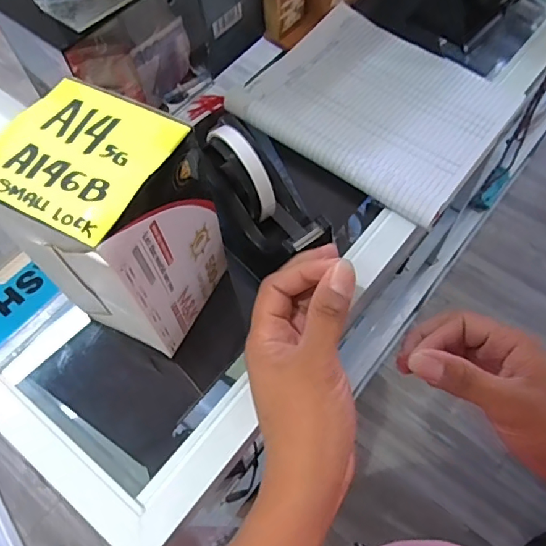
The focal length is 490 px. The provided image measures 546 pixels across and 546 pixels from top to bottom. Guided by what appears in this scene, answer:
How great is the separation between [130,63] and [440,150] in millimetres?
307

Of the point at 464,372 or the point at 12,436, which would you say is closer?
the point at 464,372

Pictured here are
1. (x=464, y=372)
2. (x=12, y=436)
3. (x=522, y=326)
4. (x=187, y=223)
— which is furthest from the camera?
(x=522, y=326)

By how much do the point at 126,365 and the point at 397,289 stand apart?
61.3cm

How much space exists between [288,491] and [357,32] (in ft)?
1.67

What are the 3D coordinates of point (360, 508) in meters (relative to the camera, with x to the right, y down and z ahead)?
(0.229, 0.618, 1.258)

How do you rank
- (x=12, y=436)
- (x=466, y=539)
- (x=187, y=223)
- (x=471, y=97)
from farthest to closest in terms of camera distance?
(x=466, y=539)
(x=471, y=97)
(x=12, y=436)
(x=187, y=223)

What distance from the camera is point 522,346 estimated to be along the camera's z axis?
0.31 m

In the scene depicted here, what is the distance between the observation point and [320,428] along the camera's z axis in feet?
0.90

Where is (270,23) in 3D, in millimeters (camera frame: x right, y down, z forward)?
(-3, -279, 552)

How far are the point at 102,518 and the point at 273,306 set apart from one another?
0.20m

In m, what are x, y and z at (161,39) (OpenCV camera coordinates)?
(-0.103, -0.217, 0.461)

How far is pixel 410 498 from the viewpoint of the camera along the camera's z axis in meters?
1.29

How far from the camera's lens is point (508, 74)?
1.701 feet

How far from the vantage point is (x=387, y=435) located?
1.38 m

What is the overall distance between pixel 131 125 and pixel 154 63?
209 millimetres

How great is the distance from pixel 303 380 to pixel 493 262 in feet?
4.94

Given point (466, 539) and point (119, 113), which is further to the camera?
point (466, 539)

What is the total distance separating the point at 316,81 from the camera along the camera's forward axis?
1.752ft

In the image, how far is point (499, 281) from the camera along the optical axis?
1576 millimetres

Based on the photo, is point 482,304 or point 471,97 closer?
point 471,97

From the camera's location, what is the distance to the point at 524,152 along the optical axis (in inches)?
58.75

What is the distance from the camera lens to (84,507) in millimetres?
359
